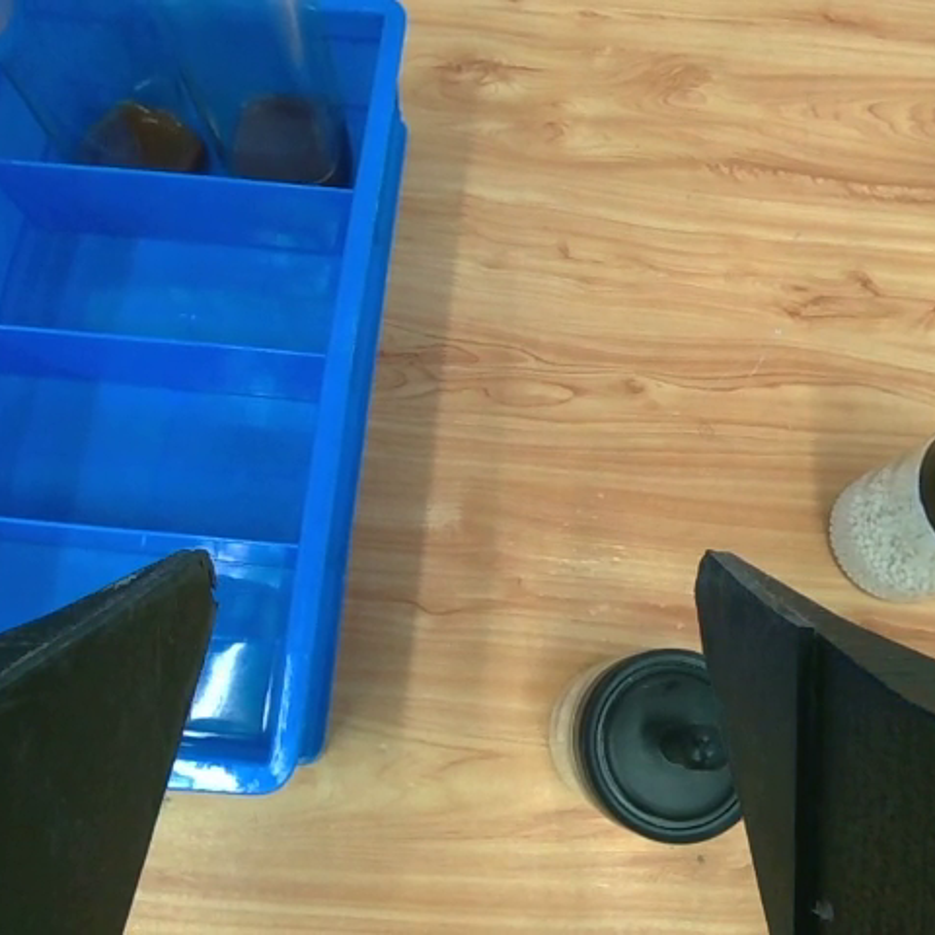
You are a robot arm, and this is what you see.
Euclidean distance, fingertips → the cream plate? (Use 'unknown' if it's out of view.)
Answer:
unknown
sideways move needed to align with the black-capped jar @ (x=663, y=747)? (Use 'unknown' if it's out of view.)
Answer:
Right by 0.063m
